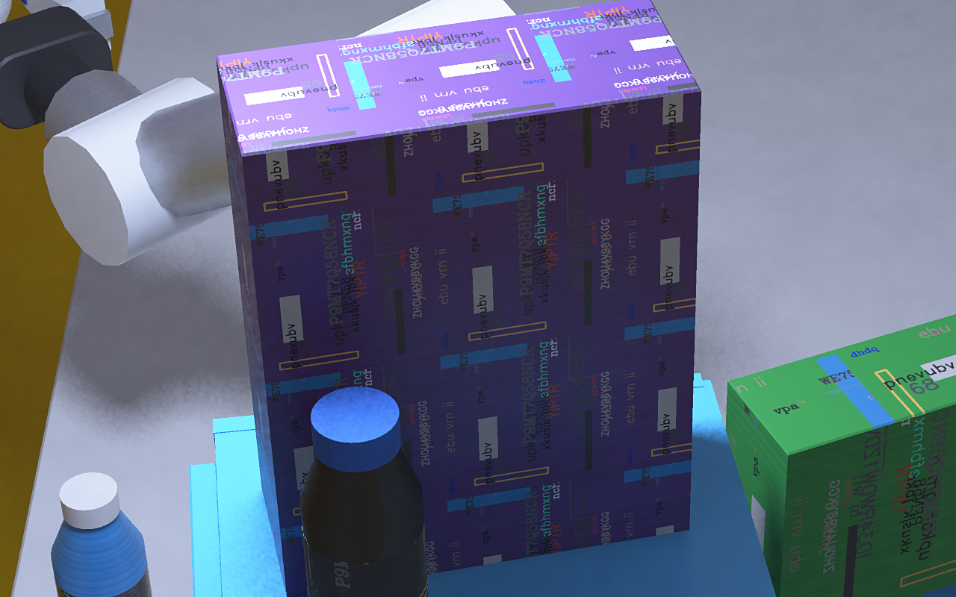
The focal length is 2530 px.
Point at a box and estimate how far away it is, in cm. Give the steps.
Position in the image: (477, 269)
Endpoints: (244, 327), (696, 266)
Size in the image = √((696 - 244)² + (327 - 266)²) = 456 px
True size ≈ 16.7 cm
Depth = focal length × true size / size in the image = 2530 × 16.7 / 456 = 92.7 cm
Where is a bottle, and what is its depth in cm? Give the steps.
Position in the image: (361, 501)
Endpoints: (300, 496), (421, 490)
Size in the image = √((421 - 300)² + (496 - 490)²) = 121 px
True size ≈ 4.2 cm
Depth = focal length × true size / size in the image = 2530 × 4.2 / 121 = 87.8 cm
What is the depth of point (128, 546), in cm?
132.6
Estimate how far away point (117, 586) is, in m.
1.33
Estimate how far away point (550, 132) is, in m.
0.86
